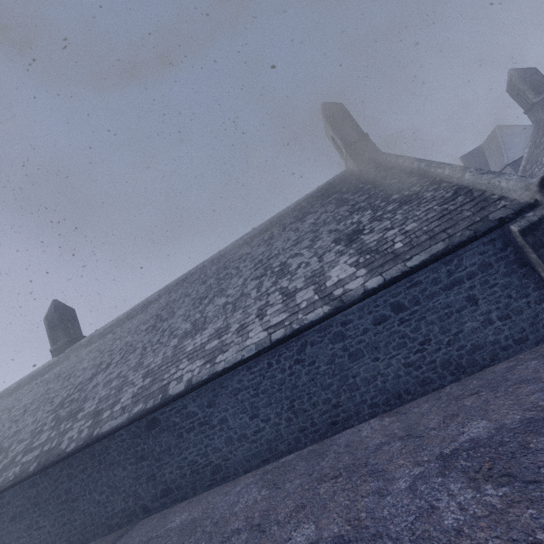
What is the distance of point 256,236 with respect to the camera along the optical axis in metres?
14.7

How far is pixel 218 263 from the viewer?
15.0 meters

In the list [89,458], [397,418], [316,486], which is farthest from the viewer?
[89,458]

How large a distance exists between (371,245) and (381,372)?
149 inches

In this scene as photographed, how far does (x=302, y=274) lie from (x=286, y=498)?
6.03 metres

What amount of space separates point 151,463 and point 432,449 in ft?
27.1

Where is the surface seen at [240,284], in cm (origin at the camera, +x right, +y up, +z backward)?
(-130, -52, -1144)

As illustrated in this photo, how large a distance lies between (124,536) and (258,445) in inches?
188

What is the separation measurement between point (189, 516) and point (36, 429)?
991cm

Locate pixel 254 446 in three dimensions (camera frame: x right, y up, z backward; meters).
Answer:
(-0.50, -4.99, -7.77)

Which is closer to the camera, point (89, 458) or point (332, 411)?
point (332, 411)

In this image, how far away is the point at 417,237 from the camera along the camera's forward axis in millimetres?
7684

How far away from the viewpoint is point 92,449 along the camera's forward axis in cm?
934

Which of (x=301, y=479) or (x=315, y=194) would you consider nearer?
(x=301, y=479)

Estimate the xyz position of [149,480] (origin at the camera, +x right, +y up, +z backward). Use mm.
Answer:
(-3874, -6581, -8578)

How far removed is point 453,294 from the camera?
6.81m

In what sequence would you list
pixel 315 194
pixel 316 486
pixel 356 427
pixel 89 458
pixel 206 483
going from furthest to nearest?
pixel 315 194 → pixel 89 458 → pixel 206 483 → pixel 356 427 → pixel 316 486

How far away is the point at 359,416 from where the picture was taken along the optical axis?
709cm

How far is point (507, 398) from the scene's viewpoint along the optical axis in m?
4.92

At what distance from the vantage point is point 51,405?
13.4m

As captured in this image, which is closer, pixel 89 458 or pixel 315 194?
pixel 89 458

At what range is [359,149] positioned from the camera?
13570 mm

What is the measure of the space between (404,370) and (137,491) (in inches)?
356
